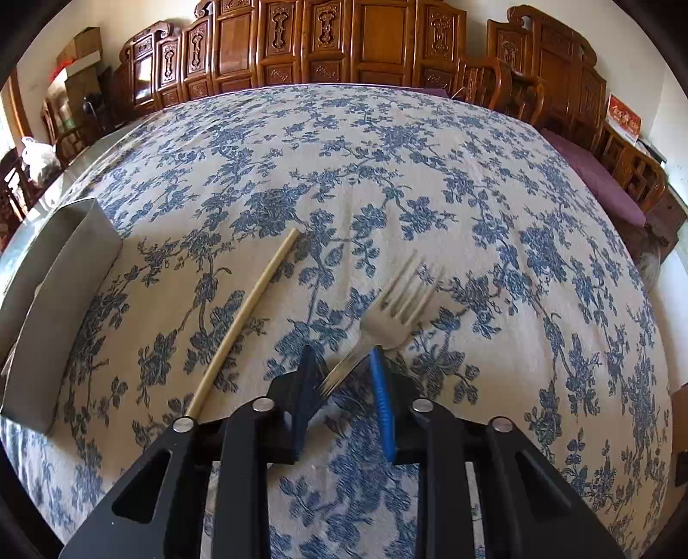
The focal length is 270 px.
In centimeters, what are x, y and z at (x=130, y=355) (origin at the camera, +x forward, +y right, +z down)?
(12.5, -13.5, 4.2)

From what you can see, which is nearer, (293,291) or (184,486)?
(184,486)

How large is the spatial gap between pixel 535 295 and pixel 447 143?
22.2 centimetres

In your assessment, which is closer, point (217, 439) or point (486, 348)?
point (217, 439)

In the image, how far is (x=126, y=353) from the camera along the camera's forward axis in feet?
0.412

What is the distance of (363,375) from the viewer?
0.409 feet

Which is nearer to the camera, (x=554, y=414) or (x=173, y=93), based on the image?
(x=554, y=414)

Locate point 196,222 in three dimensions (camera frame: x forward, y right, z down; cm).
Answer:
(19.0, -12.0, -5.5)

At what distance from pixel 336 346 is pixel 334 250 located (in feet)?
0.215

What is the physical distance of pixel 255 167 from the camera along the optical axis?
0.770 ft

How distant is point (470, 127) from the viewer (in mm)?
322

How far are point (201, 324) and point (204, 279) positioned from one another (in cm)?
3.4

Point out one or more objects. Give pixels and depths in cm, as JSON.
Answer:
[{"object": "metal fork", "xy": [400, 310], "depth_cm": 14.5}, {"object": "single wooden chopstick", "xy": [241, 314], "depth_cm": 14.0}]

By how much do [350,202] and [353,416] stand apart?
15.2 cm

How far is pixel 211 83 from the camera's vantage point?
36.14 inches

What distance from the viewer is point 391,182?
0.216 m

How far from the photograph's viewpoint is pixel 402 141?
10.55 inches

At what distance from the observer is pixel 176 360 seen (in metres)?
0.126
